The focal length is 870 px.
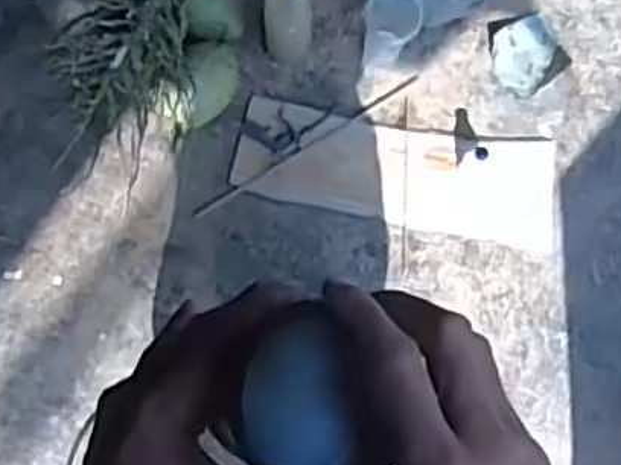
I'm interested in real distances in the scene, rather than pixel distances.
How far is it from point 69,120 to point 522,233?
2.400 feet

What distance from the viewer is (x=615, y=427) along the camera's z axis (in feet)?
4.466

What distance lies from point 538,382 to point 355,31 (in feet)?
2.101

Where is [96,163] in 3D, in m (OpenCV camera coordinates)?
(-0.341, -0.112, 1.368)

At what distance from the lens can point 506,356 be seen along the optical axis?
54.07 inches

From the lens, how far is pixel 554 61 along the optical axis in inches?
57.48

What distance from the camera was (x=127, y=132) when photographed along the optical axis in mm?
1356

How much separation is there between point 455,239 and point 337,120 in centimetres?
27.3

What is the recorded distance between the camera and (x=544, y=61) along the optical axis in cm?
146.1

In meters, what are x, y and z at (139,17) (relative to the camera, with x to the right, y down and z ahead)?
(-0.261, -0.329, 1.298)

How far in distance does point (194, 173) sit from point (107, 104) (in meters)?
0.182

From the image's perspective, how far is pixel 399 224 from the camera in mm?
1400

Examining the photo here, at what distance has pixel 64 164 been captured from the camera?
4.479ft

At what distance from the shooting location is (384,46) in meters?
1.404

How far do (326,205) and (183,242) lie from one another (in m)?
0.240

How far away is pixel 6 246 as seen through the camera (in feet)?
4.492

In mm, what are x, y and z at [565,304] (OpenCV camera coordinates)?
(405, 113, 1400)

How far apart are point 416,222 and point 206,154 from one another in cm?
35.7
